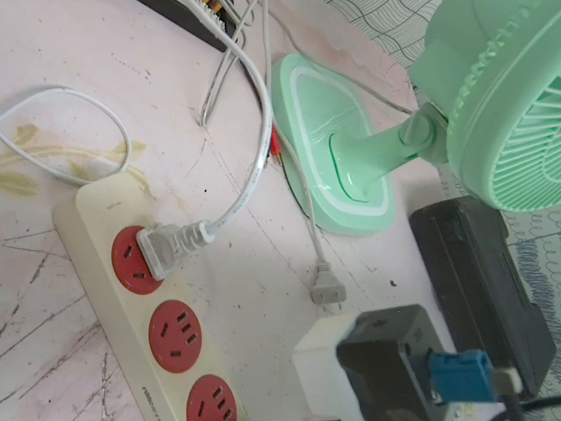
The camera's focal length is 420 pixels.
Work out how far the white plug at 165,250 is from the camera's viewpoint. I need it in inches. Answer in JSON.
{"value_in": 9.0}
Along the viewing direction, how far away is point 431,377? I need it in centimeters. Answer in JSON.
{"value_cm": 18.8}
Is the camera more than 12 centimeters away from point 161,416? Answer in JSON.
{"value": true}
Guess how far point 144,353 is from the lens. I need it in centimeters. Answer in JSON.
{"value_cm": 21.3}
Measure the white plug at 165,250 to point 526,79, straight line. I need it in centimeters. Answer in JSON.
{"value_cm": 25.0}
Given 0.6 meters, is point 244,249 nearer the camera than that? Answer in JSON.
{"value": true}
